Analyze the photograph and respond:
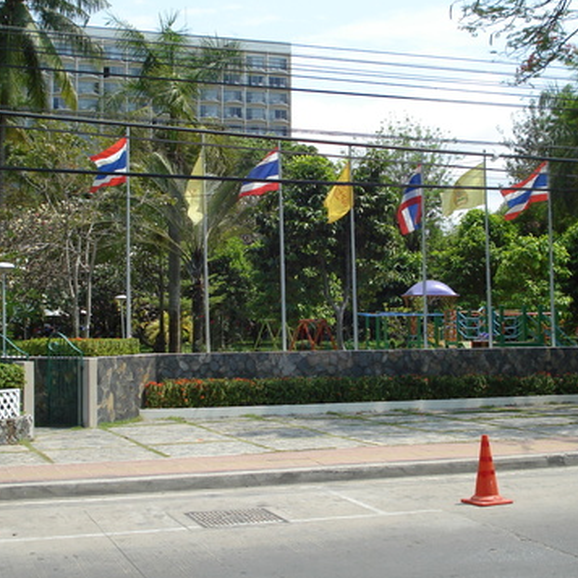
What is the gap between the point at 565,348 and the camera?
82.5ft

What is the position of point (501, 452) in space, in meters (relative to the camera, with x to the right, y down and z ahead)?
(3.23, 2.49, 14.57)

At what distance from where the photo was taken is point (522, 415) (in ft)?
68.6

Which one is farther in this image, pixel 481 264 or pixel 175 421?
pixel 481 264

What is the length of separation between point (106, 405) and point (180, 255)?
51.0 feet

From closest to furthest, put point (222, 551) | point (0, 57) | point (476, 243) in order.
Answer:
point (222, 551) < point (0, 57) < point (476, 243)

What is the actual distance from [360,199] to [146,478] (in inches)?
967

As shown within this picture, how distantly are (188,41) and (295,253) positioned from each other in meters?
9.00

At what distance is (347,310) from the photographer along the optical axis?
42358mm

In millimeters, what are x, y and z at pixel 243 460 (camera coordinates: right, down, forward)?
(-658, 2491, 13973)

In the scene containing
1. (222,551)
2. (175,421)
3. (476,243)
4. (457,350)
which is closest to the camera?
(222,551)

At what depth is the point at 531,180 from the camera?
2620 centimetres

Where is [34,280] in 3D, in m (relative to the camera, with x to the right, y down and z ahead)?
(-9.57, -0.31, 36.14)

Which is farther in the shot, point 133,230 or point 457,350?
point 133,230

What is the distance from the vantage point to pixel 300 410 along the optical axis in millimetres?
21627

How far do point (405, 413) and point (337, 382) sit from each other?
5.82 feet

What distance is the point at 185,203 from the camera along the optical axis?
30.7 meters

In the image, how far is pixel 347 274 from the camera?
3750 cm

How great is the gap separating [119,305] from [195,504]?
34037 millimetres

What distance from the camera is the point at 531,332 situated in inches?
1344

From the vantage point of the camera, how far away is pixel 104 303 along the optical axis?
47.2 metres

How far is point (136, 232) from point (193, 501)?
25.4 meters

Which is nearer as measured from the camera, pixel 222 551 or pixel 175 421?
pixel 222 551
